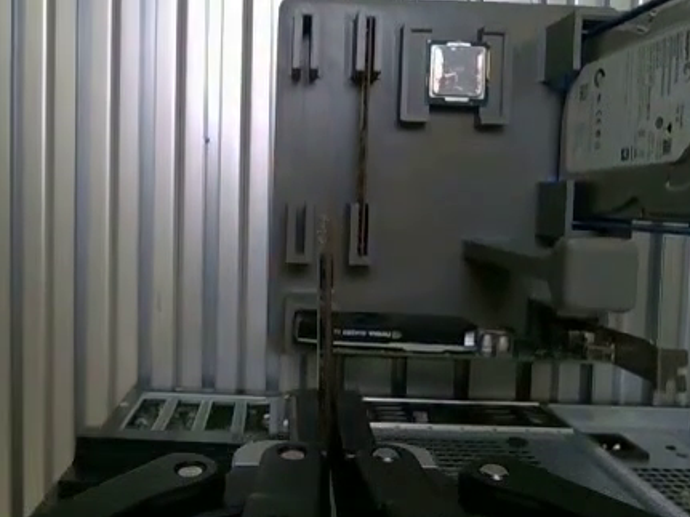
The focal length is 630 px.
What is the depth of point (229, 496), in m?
0.108
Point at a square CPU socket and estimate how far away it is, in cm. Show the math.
Pixel: (458, 63)
Endpoints: (457, 42), (457, 104)
Size in the image = 104 - 42 = 62 px
True size ≈ 3.5 cm
Distance from the camera = focal length * true size / size in the image = 630 * 3.5 / 62 = 35.6 cm
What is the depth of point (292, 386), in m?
0.390
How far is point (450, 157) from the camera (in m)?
0.375
